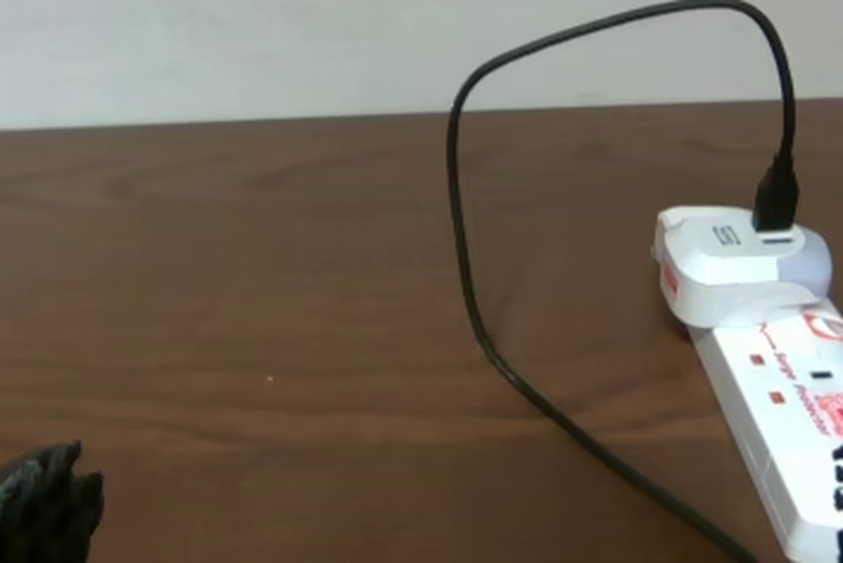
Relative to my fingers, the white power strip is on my right.
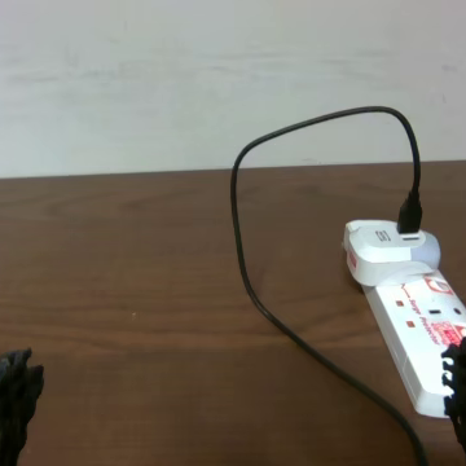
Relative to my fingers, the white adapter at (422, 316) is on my right.
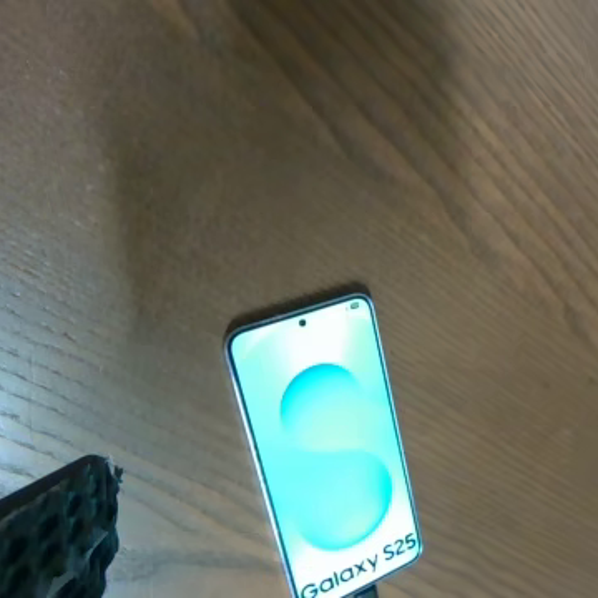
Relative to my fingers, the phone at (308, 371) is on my left.
